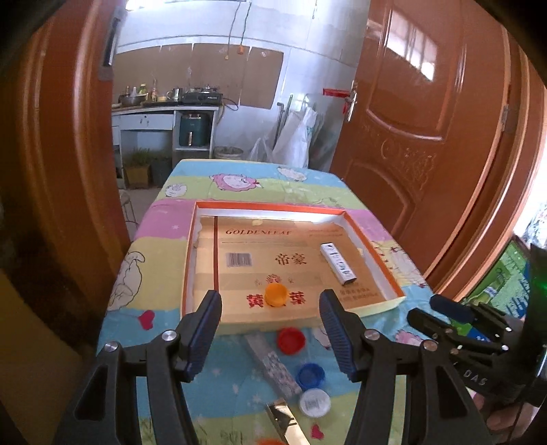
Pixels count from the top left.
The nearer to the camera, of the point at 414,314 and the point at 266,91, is the point at 414,314.
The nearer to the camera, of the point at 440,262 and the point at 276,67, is the point at 440,262.
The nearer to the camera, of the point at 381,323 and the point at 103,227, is the point at 103,227.
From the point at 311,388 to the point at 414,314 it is twelve centimetres.
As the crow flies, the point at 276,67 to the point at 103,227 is two hundred seventeen centimetres.
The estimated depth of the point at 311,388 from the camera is seventeen centimetres.
